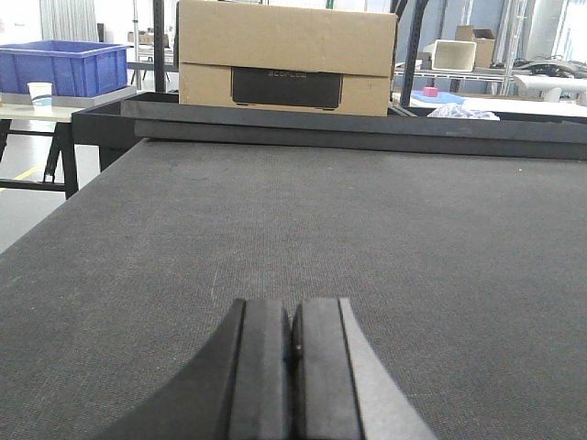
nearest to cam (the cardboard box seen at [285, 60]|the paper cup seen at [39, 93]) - the cardboard box
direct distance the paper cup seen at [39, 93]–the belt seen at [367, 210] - 46 in
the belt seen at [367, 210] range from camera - 25 in
